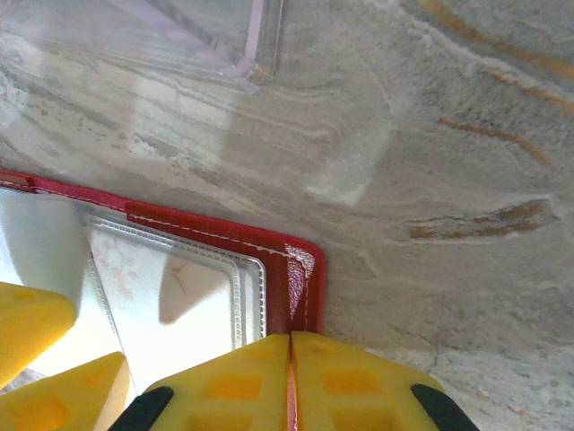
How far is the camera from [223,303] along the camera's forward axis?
0.093m

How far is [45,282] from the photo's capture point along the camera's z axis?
0.420 feet

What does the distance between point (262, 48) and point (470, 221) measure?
0.170 feet

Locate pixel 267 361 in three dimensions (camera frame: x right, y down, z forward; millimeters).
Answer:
(-4, 31, 74)

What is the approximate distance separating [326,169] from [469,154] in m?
0.027

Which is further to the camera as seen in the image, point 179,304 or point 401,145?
point 179,304

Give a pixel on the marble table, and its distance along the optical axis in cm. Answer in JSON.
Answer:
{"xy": [448, 180], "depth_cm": 6.4}

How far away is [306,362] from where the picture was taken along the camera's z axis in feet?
0.238

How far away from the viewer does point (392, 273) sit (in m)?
0.076

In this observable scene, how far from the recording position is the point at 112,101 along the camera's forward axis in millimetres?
90

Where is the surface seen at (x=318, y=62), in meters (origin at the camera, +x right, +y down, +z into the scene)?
(0.006, -0.029, 0.065)

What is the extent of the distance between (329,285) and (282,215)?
0.021m

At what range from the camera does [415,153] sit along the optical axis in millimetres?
64

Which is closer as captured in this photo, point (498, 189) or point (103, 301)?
point (498, 189)

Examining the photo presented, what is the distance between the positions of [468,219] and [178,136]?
2.64 inches

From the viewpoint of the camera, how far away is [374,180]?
70mm

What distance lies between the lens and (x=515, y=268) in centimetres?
6.5

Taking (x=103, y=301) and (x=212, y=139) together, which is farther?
(x=103, y=301)
